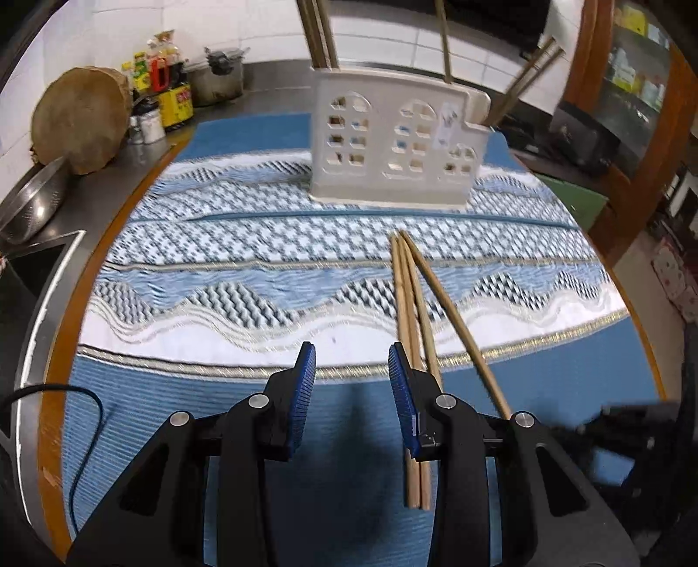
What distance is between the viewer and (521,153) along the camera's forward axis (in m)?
0.611

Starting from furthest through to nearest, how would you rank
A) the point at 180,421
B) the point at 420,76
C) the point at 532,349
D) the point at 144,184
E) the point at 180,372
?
the point at 420,76
the point at 144,184
the point at 532,349
the point at 180,372
the point at 180,421

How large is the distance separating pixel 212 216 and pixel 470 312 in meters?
0.274

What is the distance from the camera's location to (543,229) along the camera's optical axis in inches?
12.24

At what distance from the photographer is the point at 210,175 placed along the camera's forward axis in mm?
316

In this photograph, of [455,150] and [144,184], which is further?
[144,184]

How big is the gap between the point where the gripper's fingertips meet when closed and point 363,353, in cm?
6.0

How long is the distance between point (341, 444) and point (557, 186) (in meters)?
0.960

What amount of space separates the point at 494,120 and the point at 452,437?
0.283 meters

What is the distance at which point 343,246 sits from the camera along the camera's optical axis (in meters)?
0.251

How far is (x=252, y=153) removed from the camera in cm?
36.1

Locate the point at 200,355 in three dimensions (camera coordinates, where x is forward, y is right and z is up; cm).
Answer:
(17.1, -11.2, -5.4)

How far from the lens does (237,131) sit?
41.0 centimetres

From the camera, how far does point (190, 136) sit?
47.2 centimetres

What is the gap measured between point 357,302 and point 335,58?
0.212 meters

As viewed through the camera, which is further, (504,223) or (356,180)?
(504,223)

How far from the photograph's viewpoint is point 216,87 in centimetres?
58.6

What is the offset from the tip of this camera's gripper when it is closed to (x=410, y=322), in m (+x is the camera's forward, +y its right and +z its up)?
(0.071, 0.045, 0.003)

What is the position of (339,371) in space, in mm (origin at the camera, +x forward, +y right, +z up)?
(177, -9, -61)

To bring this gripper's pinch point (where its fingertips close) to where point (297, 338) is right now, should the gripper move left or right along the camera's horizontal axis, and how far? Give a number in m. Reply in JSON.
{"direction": "left", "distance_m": 0.040}

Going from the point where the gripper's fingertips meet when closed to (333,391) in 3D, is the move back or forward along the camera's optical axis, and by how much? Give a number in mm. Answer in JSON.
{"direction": "forward", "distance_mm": 38}

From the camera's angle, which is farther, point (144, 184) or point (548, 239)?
point (144, 184)

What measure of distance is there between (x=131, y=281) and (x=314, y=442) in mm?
223

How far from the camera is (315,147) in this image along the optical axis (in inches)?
9.44

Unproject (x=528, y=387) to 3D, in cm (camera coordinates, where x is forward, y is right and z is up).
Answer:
(17.5, 14.6, -8.7)

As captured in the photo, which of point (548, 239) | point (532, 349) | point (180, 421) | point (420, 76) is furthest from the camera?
point (420, 76)
